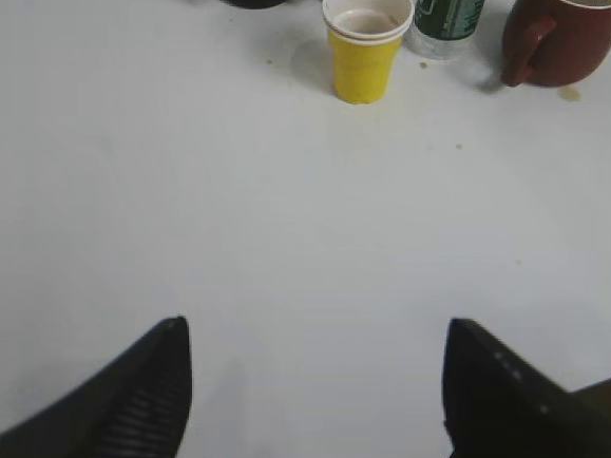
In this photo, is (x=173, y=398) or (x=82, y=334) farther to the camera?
(x=82, y=334)

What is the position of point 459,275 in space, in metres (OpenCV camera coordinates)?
(0.107, 0.033, 0.364)

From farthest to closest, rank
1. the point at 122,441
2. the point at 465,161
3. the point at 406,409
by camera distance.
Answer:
1. the point at 465,161
2. the point at 406,409
3. the point at 122,441

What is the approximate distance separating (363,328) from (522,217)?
15.1cm

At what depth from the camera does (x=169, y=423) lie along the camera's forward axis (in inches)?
3.98

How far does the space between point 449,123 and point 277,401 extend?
0.888ft

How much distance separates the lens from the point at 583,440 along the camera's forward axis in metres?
0.07

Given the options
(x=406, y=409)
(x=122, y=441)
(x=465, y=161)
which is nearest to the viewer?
(x=122, y=441)

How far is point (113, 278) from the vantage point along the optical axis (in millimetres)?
366

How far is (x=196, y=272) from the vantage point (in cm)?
36.7

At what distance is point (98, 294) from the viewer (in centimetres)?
35.9

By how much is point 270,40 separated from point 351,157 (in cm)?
16.7

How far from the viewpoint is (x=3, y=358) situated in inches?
13.29

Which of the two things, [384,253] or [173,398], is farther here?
[384,253]

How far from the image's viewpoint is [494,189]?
0.40m

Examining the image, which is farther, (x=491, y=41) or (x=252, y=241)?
(x=491, y=41)

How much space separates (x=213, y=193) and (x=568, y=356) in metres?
0.27

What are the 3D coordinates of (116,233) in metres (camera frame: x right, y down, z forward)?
(-0.140, 0.003, 0.385)

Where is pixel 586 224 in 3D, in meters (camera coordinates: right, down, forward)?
(0.206, -0.004, 0.385)

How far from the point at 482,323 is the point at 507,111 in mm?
203

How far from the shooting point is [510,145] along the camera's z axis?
42.8 centimetres

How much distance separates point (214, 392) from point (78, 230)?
0.16 metres

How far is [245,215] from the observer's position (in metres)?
0.39
